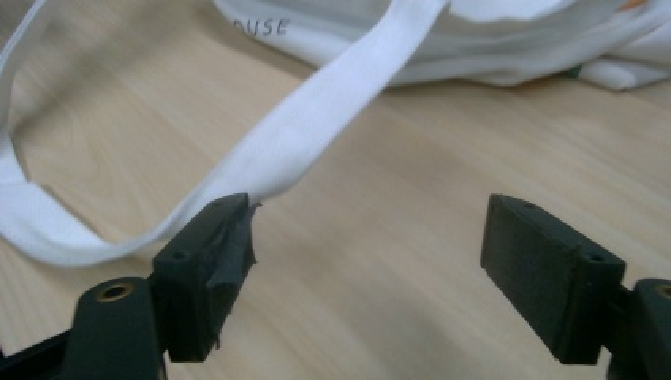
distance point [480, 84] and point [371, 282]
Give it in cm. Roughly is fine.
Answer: approximately 13 cm
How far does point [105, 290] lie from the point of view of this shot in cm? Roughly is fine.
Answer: approximately 6 cm
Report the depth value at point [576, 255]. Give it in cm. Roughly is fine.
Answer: approximately 7 cm
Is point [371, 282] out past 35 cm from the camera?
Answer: no
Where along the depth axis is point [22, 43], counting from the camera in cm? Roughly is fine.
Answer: approximately 22 cm
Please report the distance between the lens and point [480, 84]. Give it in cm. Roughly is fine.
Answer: approximately 20 cm
